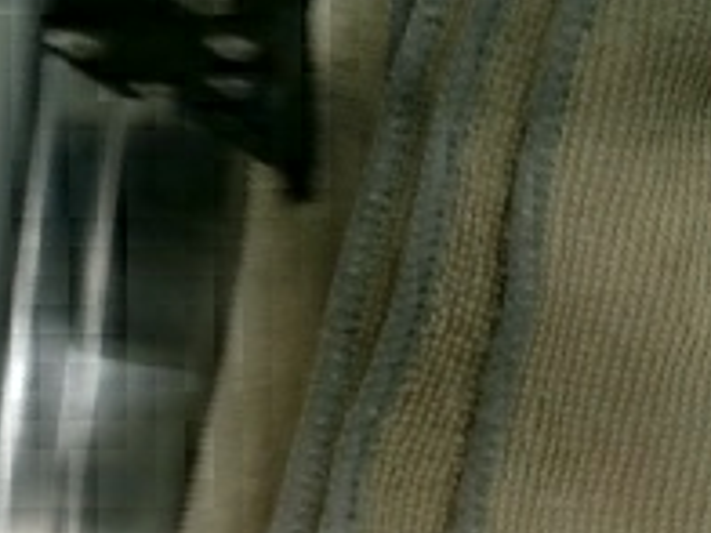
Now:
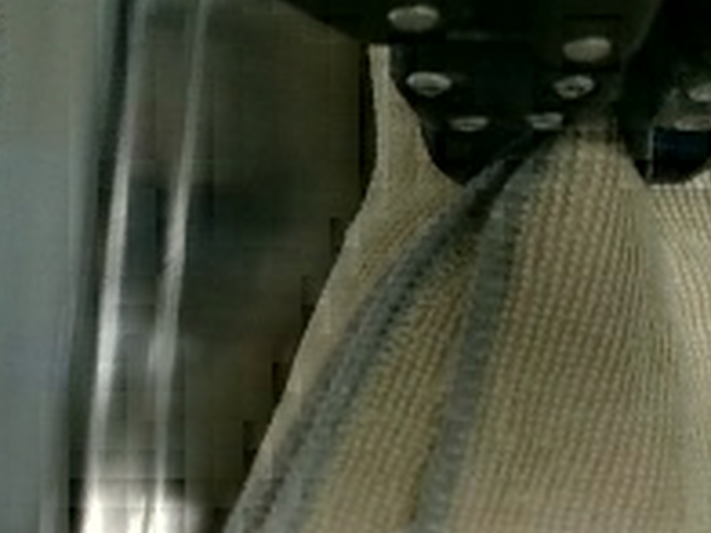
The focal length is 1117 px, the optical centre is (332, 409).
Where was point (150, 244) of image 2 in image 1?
[76, 277]
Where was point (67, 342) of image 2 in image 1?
out of view
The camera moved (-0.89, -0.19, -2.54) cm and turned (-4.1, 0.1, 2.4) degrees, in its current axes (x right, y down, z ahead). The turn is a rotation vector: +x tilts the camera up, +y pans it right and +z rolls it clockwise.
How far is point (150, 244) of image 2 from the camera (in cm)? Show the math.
In image 1: (76, 277)
Lens distortion: small
Without the rotation = (76, 277) rotated by (4.1, -0.1, -2.4) degrees = (64, 206)
Disparity in x = 64 - 150 = -86 px
Pixels from centre = 64 - 332 = -268 px
Depth = (focal length · move right - pixels from centre · move ahead) / disparity = (1117 · (-0.89) - (-268) · (-2.54)) / (-86) = (-994.13 - 680.72) / (-86) = -1674.85 / (-86) = 19.5 cm
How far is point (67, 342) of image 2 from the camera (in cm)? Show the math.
In image 1: out of view, so can't triangulate
Estimated depth ≈ 19.4 cm
